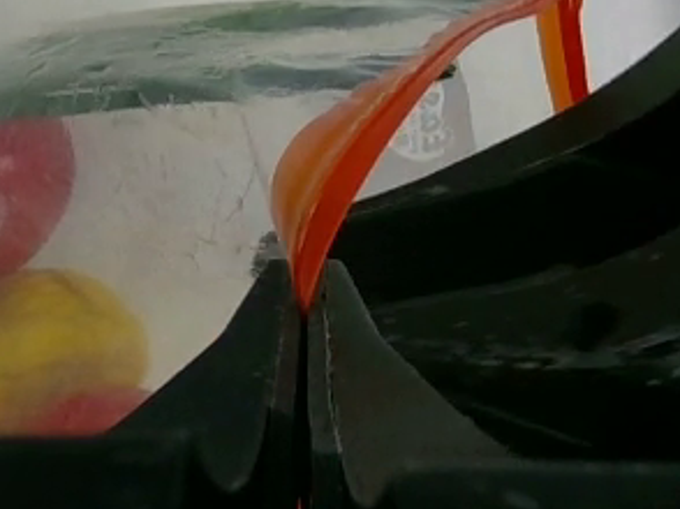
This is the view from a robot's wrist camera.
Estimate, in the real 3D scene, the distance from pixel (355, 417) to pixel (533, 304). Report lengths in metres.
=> That's roughly 0.066m.
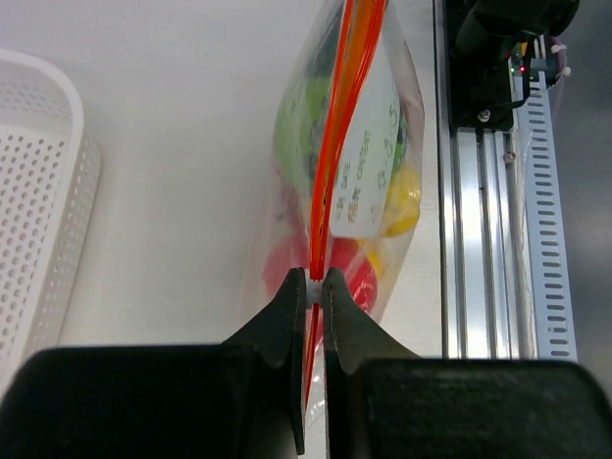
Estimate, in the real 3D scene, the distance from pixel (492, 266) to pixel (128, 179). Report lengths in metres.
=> That's roughly 0.384m.
